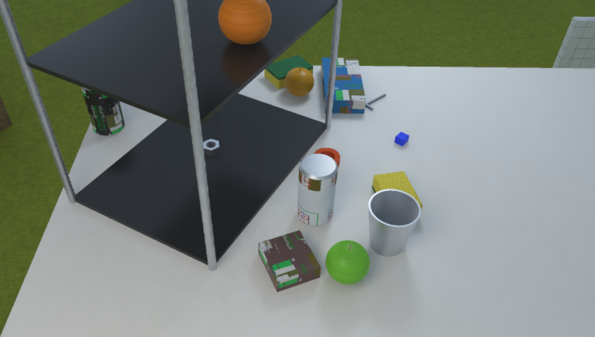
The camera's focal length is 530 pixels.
**i need the depth for the cup at (393, 213)
Reply in plain English.**
I'd say 92.6 centimetres.

**Say the depth of the can at (316, 189). Reply in plain English.**
About 88.8 centimetres.

**How far does the camera sit from the block at (401, 139)? Reply in plain English.**
About 112.3 centimetres.

